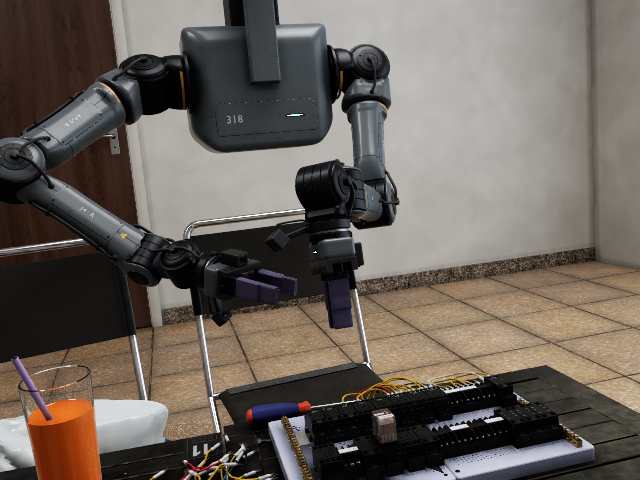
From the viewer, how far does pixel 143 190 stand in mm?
3068

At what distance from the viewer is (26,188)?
103.1 centimetres

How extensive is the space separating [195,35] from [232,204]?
1.991 meters

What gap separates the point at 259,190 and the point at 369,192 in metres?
2.213

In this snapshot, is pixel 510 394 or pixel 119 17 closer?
pixel 510 394

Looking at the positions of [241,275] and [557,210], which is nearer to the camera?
[241,275]

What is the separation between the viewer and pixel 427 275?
3.550 meters

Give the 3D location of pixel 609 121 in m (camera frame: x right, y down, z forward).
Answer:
(1.760, -0.720, 3.585)

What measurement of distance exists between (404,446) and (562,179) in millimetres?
3399

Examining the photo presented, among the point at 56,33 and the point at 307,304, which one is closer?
the point at 56,33

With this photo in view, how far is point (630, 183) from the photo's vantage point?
3482mm

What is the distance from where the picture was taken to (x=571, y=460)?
2.350 feet

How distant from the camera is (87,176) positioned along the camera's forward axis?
3.005 meters

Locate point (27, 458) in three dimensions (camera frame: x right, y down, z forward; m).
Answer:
(-0.418, 0.312, 0.843)

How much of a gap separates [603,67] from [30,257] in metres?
3.434

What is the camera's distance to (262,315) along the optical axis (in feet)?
10.539

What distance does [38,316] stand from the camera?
1.263m

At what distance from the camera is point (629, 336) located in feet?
7.914

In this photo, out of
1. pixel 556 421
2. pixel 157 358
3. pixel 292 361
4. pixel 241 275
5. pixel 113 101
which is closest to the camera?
pixel 556 421

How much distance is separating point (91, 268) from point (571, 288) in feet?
8.793

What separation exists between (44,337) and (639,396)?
1741 mm

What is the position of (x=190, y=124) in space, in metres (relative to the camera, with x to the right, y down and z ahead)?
(-0.290, -0.259, 1.322)

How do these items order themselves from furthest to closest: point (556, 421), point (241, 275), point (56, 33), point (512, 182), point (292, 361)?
point (512, 182) > point (56, 33) > point (292, 361) > point (241, 275) > point (556, 421)
